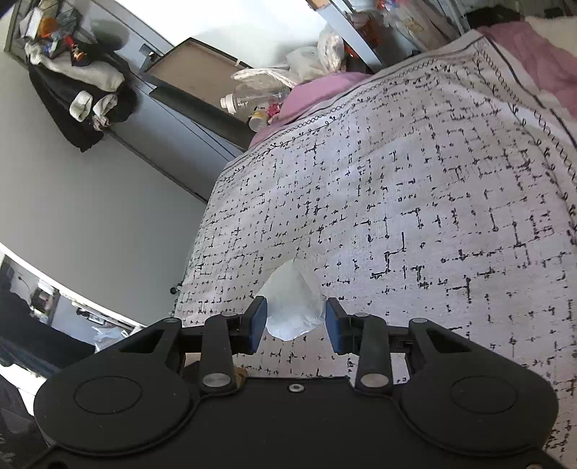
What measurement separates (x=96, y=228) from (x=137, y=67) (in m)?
0.842

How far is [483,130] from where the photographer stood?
25.2 centimetres

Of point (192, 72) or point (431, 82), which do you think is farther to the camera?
point (192, 72)

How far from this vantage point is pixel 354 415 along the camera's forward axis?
46 mm

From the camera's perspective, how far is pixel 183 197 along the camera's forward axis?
1634 mm

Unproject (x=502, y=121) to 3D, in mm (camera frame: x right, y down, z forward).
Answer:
(255, -146, 236)

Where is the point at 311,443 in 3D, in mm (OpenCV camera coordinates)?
(3, 37, 39)

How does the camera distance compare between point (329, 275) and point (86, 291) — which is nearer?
point (329, 275)

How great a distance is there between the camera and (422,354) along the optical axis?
2.65 inches

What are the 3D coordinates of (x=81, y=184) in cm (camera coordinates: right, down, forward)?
(-116.1, -29.5, 109.1)

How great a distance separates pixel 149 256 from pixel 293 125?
3.952ft

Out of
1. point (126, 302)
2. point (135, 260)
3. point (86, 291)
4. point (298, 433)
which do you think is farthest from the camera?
point (135, 260)

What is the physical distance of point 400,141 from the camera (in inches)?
12.97

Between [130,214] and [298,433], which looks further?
[130,214]

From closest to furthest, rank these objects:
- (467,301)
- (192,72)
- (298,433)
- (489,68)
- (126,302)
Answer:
(298,433)
(467,301)
(489,68)
(192,72)
(126,302)

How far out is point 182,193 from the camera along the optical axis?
162.9 cm

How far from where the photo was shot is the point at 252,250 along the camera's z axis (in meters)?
0.463

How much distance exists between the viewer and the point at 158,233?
1.444 metres

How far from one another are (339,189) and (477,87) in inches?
10.58

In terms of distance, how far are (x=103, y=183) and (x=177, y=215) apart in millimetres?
525

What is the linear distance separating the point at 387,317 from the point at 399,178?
0.166 meters

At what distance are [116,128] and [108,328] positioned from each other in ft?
3.906

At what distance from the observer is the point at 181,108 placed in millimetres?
718
